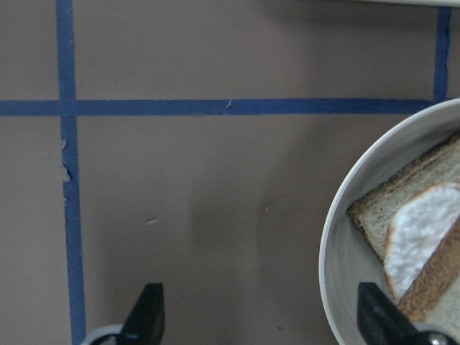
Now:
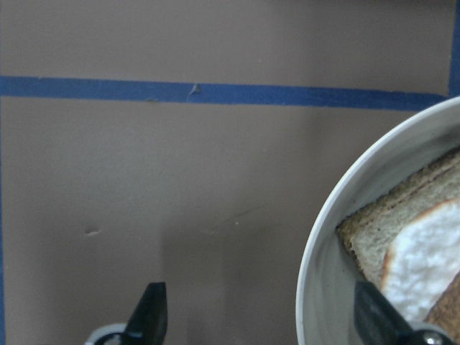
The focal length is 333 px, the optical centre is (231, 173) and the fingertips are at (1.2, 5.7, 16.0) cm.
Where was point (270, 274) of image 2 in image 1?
[296, 250]
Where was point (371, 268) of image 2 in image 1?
[377, 240]
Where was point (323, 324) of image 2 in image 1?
[340, 287]
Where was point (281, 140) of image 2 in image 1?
[300, 142]
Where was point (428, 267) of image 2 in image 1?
[421, 237]
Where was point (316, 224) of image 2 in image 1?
[331, 209]
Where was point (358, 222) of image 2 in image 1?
[364, 204]
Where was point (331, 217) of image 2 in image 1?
[343, 202]
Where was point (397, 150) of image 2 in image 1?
[393, 146]
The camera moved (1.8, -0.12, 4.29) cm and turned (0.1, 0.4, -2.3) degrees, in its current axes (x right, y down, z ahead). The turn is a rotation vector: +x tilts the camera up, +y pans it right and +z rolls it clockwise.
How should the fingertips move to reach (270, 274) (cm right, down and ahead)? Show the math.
Same point in image 1: (296, 250)
Lens distortion: small
Without the rotation = (296, 250) rotated by (-0.1, -0.4, 2.3) degrees = (290, 253)
Disparity in y = 253 − 274 = -21 px
Pixels from centre = 253 − 173 = 80 px
Depth = (focal length × move down − pixels from centre × move ahead) / disparity = (333 × (-0.12) − 80 × 4.29) / (-21) = (-39.96 − 343.2) / (-21) = -383.16 / (-21) = 18.2 cm
Right of the camera = (x − centre x) × depth / focal length = (270 − 231) × 18.2 / 333 = 2.1 cm
Down from the camera = (y − centre y) × depth / focal length = (274 − 173) × 18.2 / 333 = 5.5 cm
Offset = (right, down, depth) − fingertips = (2.1, 5.5, 18.2) − (1.2, 5.7, 16.0) = (0.9, -0.2, 2.2) cm
If I closed now, would that point be between the fingertips? no
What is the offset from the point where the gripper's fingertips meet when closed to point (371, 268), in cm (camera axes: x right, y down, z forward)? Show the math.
Same point in image 1: (377, 240)
Lens distortion: small
Without the rotation = (377, 240) rotated by (-0.1, -0.4, 2.3) degrees = (371, 246)
Disparity in y = 246 − 268 = -22 px
Pixels from centre = 246 − 173 = 73 px
Depth = (focal length × move down − pixels from centre × move ahead) / disparity = (333 × (-0.12) − 73 × 4.29) / (-22) = (-39.96 − 313.17) / (-22) = -353.13 / (-22) = 16.1 cm
Right of the camera = (x − centre x) × depth / focal length = (371 − 231) × 16.1 / 333 = 6.8 cm
Down from the camera = (y − centre y) × depth / focal length = (268 − 173) × 16.1 / 333 = 4.6 cm
Offset = (right, down, depth) − fingertips = (6.8, 4.6, 16.1) − (1.2, 5.7, 16.0) = (5.6, -1.1, 0.1) cm
If I closed now, would that point be between the fingertips? no
